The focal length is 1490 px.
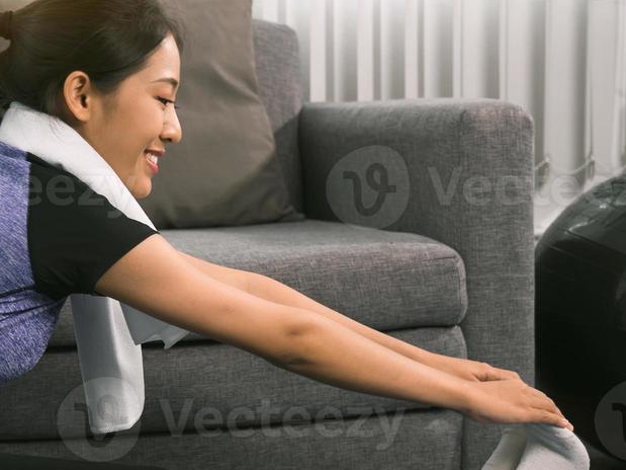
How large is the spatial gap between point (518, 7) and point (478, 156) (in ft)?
3.69

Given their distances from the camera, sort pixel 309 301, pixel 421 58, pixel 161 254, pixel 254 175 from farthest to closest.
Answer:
1. pixel 421 58
2. pixel 254 175
3. pixel 309 301
4. pixel 161 254

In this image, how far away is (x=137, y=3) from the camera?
1.70 metres

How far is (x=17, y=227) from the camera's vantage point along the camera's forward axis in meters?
1.60

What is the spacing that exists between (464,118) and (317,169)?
0.50 meters

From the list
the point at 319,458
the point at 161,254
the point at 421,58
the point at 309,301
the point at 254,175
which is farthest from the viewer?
the point at 421,58

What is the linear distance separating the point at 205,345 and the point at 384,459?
35 cm

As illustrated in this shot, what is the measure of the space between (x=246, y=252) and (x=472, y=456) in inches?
19.9

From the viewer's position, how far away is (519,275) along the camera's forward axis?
2425 mm

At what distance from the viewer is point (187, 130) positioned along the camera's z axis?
2.72 m

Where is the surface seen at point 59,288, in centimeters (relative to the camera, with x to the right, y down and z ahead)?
(-28, 6, 162)

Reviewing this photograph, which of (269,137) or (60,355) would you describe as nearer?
(60,355)

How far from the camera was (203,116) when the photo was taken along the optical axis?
9.01ft

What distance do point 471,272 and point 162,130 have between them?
81 cm

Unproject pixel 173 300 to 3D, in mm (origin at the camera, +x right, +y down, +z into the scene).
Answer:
(-152, 71, 1623)

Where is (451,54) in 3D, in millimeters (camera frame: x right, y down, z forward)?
(308, -404, 3376)

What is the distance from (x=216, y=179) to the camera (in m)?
2.70

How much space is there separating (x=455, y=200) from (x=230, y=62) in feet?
1.98

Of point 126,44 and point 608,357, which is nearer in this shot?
point 126,44

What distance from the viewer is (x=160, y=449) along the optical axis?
218 centimetres

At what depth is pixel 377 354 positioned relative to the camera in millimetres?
1703

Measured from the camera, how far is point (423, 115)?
255 centimetres

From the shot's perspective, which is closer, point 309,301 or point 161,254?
point 161,254
